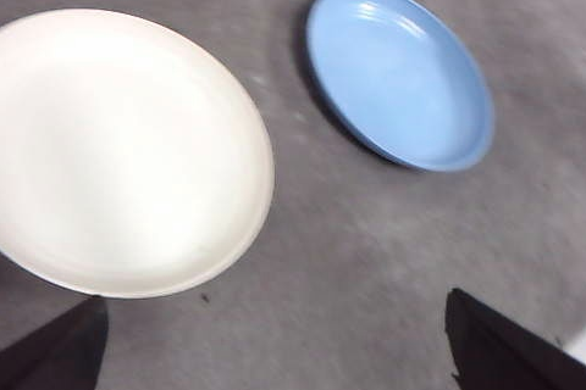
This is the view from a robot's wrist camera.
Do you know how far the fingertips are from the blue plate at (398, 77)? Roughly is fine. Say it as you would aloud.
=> forty-five centimetres
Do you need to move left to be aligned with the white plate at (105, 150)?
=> yes
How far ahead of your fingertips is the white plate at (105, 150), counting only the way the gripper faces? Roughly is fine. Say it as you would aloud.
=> twenty-five centimetres
